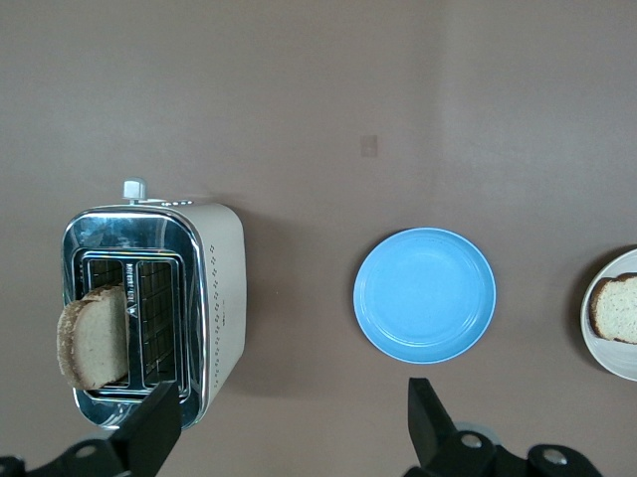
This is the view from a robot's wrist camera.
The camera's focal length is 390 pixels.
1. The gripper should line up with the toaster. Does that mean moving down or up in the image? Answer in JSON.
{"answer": "up"}
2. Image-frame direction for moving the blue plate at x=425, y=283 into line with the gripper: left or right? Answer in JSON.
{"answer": "left"}
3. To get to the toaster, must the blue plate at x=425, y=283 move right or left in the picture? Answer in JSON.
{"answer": "left"}
